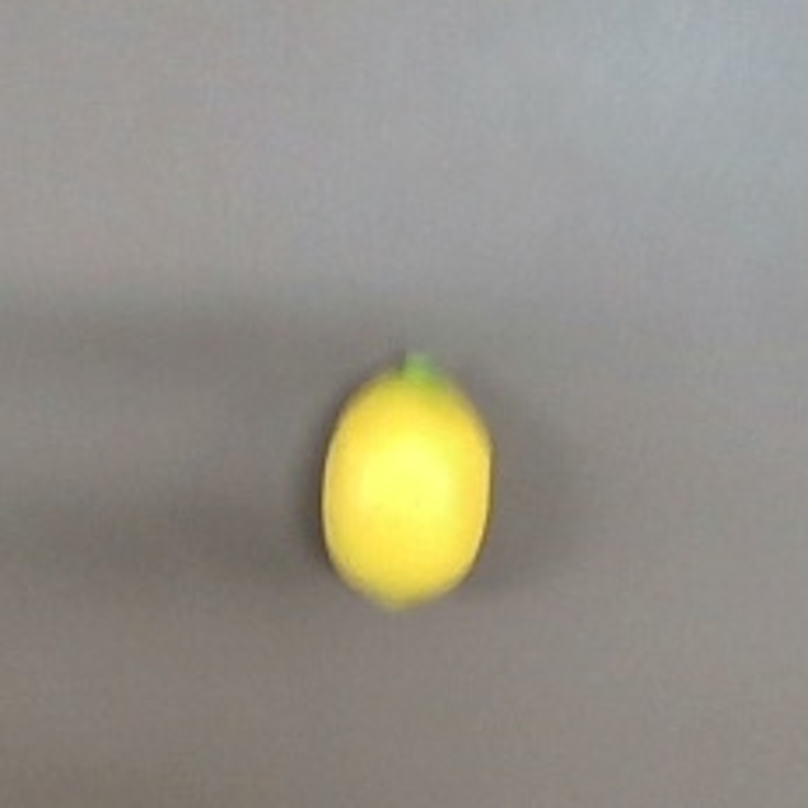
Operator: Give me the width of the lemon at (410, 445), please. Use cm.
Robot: 5.8 cm
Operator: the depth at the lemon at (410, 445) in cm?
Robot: 46.3 cm
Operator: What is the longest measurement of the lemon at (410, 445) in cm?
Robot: 8.7 cm
